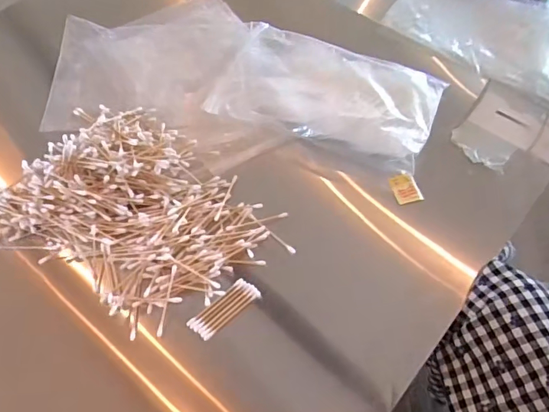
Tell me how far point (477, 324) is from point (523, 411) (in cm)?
8.1

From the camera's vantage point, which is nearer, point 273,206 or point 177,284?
point 177,284

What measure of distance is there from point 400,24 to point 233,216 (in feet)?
1.327

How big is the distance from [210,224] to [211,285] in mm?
78

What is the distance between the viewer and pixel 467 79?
0.635m

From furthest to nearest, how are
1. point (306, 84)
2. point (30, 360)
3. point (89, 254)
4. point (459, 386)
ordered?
point (30, 360), point (306, 84), point (89, 254), point (459, 386)

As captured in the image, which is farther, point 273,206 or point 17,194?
point 273,206

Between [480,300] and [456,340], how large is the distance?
0.046m

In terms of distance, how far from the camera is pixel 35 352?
1243mm

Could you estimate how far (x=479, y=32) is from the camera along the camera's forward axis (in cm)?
69.1

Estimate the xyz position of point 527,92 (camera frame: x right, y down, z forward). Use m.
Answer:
(0.338, -0.151, 0.604)

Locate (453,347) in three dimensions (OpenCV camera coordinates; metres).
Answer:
(0.179, 0.141, 0.453)

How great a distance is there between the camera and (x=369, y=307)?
0.614 m

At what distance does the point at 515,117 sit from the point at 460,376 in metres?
0.344

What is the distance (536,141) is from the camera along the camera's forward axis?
57.4 centimetres

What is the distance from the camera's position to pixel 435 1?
0.717 meters

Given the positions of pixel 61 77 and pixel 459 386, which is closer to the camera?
pixel 459 386

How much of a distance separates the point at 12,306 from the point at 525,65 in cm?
137.4

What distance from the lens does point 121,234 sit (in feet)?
1.638

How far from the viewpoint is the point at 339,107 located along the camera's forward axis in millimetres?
552

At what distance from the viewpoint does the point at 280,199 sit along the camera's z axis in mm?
639

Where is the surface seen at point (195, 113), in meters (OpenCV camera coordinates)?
(-0.103, -0.121, 0.593)

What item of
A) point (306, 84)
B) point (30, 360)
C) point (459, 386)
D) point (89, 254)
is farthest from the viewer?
point (30, 360)
